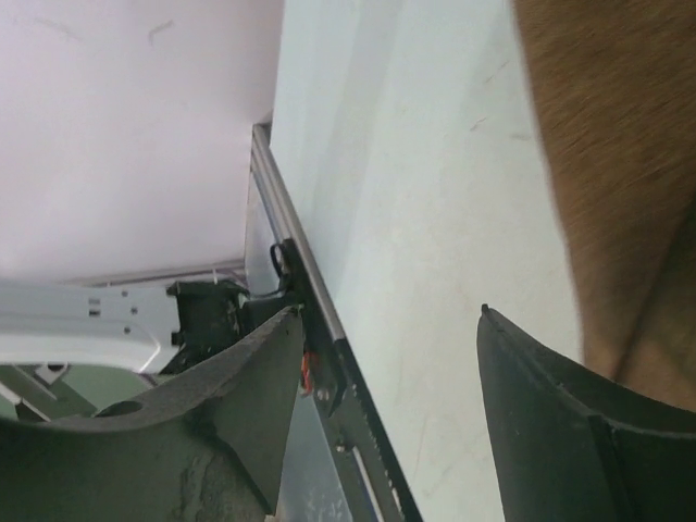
depth reading for the spot at pixel column 312, row 85 ... 43 cm
the spot at pixel column 222, row 72 camera depth ... 61 cm
depth order the spot at pixel column 406, row 89 vs the spot at pixel column 485, row 152 - farther ... The spot at pixel column 406, row 89
the spot at pixel column 342, row 42 distance from lens ... 36 cm
estimated depth of the spot at pixel column 34, row 200 ... 66 cm
the spot at pixel column 34, row 200 to the spot at pixel column 114, row 258 straight line ... 15 cm
distance between the spot at pixel column 222, row 72 and the spot at pixel column 485, row 152 ... 48 cm
